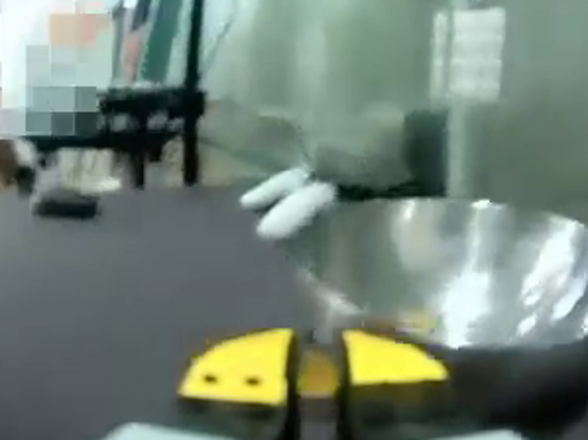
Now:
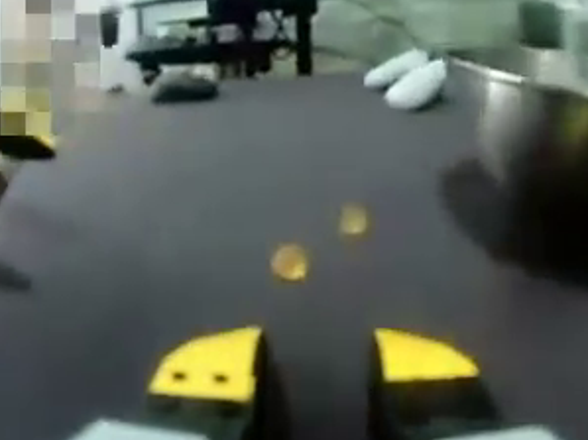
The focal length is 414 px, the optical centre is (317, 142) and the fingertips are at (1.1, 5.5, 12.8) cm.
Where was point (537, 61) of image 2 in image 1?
[400, 216]
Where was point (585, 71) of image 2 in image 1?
[453, 218]
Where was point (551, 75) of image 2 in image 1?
[415, 227]
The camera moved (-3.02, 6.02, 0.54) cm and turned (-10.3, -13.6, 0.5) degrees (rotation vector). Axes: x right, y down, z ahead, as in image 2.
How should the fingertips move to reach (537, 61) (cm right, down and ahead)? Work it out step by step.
Same point in image 1: (400, 216)
Lens distortion: too large to triangulate
Estimated depth ≈ 27.7 cm
Right of the camera ≈ 16.6 cm
Down from the camera ≈ -6.1 cm
Offset = (right, down, depth) − fingertips = (16.6, -6.1, 27.7) − (1.1, 5.5, 12.8) = (15.5, -11.6, 14.9) cm
Between the fingers? no
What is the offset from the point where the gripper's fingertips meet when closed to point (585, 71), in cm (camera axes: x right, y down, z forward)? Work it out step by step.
Same point in image 1: (453, 218)
Lens distortion: too large to triangulate
Estimated depth ≈ 27.0 cm
Right of the camera ≈ 20.8 cm
Down from the camera ≈ -5.5 cm
Offset = (right, down, depth) − fingertips = (20.8, -5.5, 27.0) − (1.1, 5.5, 12.8) = (19.7, -11.0, 14.2) cm
Between the fingers? no
